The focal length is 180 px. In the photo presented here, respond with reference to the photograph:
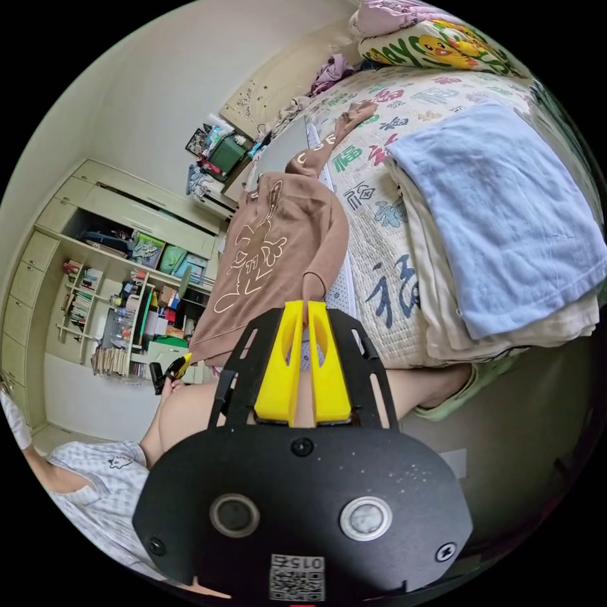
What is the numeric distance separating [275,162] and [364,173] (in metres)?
0.539

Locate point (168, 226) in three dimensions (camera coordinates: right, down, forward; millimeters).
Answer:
(-1711, -977, 1797)

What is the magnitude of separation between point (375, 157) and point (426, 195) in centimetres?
21.1

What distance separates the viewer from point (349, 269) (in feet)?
0.941

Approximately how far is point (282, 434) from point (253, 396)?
0.021 m

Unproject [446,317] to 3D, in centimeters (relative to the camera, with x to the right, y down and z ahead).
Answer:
(15.3, 1.4, 15.7)

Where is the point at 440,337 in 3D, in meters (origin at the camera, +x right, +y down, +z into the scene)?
(0.155, 0.038, 0.167)

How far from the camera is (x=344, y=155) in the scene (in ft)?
1.244

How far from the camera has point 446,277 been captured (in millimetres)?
163

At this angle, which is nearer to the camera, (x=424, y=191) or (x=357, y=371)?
(x=357, y=371)

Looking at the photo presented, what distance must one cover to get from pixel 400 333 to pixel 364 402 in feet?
0.584

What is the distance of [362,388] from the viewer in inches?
2.55

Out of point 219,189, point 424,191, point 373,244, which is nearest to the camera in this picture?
point 424,191

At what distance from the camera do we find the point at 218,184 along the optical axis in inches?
63.28

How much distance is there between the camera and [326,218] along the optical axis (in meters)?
0.313

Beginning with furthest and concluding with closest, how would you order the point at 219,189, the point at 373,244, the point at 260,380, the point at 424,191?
1. the point at 219,189
2. the point at 373,244
3. the point at 424,191
4. the point at 260,380

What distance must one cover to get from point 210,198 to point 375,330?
2166 mm

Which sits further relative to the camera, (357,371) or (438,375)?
(438,375)

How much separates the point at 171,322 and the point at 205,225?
1350 millimetres

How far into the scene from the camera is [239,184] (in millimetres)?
1481

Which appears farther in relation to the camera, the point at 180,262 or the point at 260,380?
the point at 180,262

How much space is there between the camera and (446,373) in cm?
19.8

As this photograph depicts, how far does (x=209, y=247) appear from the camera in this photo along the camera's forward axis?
2196 mm
